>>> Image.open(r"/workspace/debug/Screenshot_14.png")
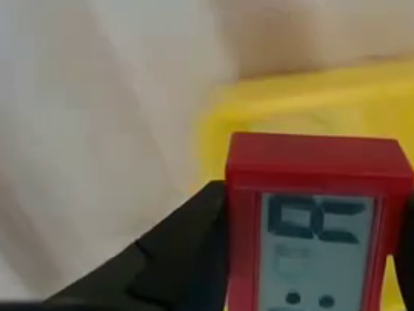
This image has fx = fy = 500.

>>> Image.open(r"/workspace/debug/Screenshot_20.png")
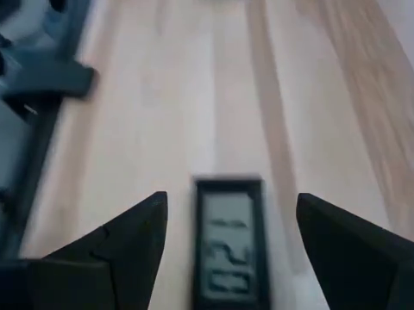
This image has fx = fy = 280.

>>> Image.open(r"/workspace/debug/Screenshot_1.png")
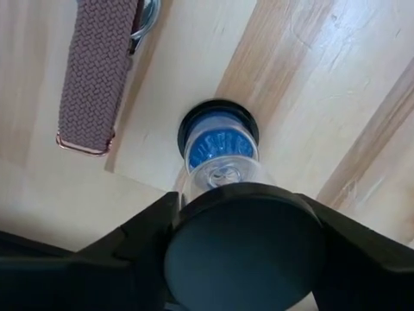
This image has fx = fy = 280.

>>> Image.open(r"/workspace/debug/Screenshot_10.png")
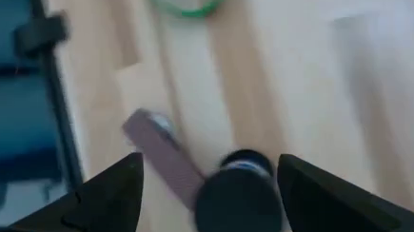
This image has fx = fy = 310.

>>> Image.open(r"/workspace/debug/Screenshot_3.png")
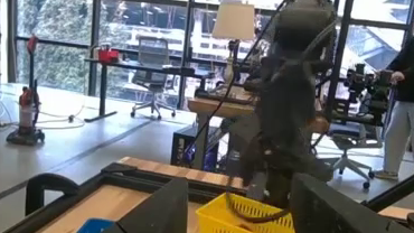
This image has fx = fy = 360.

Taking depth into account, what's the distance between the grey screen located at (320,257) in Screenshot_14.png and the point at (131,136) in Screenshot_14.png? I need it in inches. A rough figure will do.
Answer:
6
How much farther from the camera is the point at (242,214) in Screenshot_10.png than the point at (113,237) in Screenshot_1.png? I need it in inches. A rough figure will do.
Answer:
3
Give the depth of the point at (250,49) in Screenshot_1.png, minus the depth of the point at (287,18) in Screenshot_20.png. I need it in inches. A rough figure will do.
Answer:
-3
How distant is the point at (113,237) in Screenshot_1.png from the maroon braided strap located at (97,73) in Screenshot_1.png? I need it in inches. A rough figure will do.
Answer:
3
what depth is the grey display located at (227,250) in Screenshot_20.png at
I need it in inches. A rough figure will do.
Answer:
5
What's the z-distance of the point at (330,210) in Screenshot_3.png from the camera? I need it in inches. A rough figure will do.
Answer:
3
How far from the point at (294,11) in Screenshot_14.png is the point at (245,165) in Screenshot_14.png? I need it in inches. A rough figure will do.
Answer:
6
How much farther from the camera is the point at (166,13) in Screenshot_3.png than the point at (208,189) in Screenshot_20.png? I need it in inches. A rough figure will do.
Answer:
185
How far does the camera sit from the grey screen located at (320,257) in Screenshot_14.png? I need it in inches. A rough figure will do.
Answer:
4
